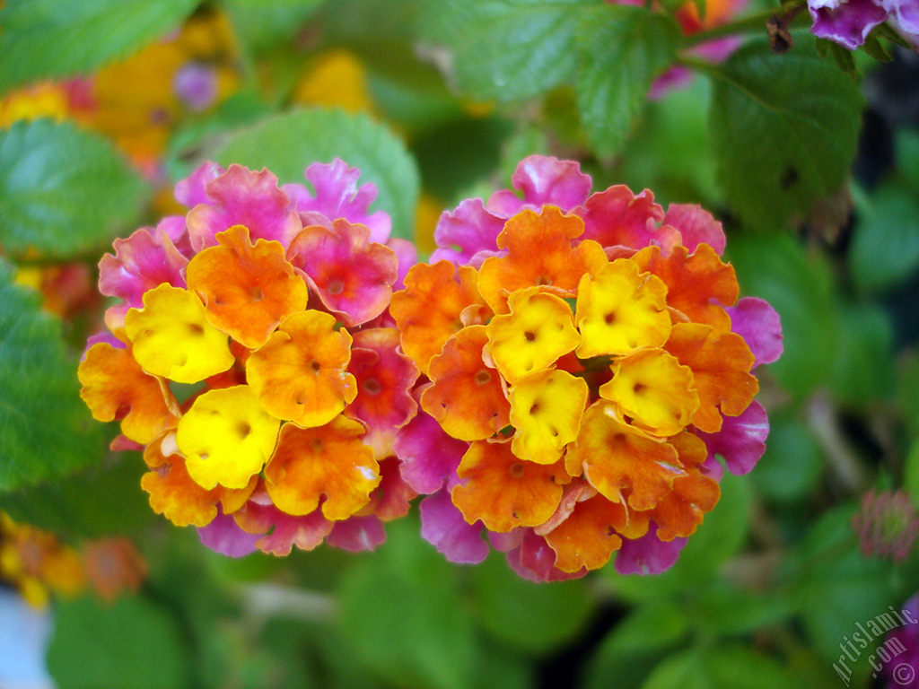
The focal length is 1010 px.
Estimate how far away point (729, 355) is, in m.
0.062
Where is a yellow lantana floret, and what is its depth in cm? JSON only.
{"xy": [177, 336], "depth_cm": 6.3}
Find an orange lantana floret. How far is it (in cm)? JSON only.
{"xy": [538, 257], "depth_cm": 6.4}
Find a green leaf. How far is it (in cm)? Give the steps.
Position in the image: (328, 145)
Opposite edges: (237, 135), (419, 182)
Apparent span = √((419 - 237)² + (182 - 135)²) = 188 px
True span ≈ 1.6 cm
Distance from the camera = focal length · true span / apparent span = 1010 · 1.6 / 188 = 8.6 cm
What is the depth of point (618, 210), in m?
0.065
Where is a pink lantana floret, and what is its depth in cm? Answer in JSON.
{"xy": [242, 208], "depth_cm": 6.7}
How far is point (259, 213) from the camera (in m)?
0.067
